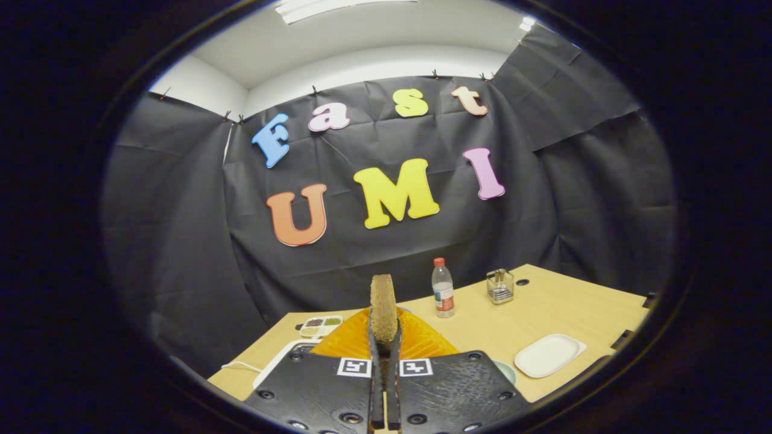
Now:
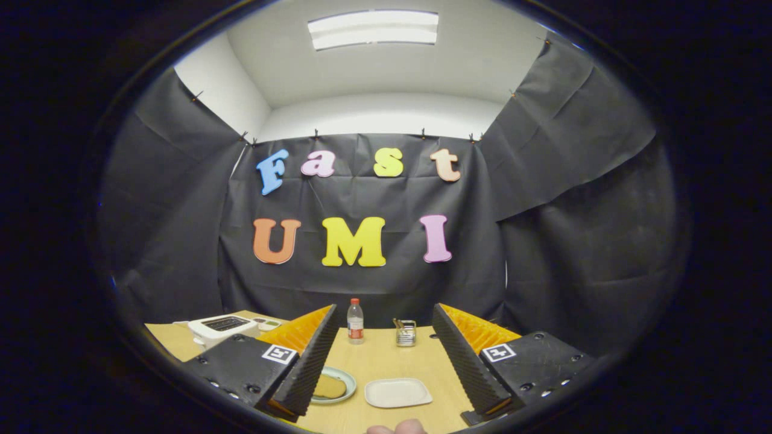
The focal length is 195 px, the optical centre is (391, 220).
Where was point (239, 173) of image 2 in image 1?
[233, 154]
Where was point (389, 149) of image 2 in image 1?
[406, 90]
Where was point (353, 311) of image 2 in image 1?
[439, 276]
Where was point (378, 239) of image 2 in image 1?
[425, 182]
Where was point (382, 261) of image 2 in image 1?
[435, 208]
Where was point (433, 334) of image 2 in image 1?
[519, 279]
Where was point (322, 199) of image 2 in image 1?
[346, 152]
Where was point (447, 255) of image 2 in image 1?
[501, 189]
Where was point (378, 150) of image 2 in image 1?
[394, 93]
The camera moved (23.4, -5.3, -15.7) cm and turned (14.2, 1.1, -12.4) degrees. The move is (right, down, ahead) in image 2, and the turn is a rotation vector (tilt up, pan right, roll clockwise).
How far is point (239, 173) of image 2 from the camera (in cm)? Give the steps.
In image 1: (233, 154)
Lens distortion: too large to triangulate
Estimated depth ≈ 100.0 cm
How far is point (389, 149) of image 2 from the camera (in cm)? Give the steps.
In image 1: (406, 90)
Lens distortion: too large to triangulate
Estimated depth ≈ 124.7 cm
